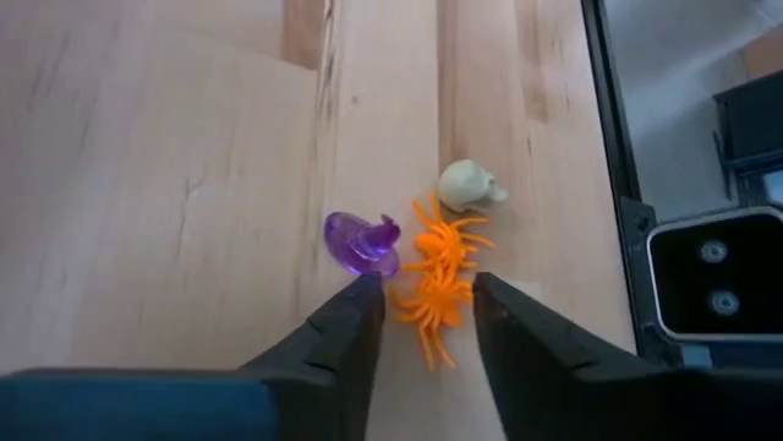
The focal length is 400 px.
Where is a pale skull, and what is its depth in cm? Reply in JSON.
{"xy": [467, 184], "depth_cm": 12.1}
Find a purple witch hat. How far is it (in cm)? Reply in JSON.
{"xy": [363, 240], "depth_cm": 10.7}
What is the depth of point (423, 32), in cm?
14.7
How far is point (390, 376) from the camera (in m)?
0.107
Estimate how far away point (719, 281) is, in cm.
13.7
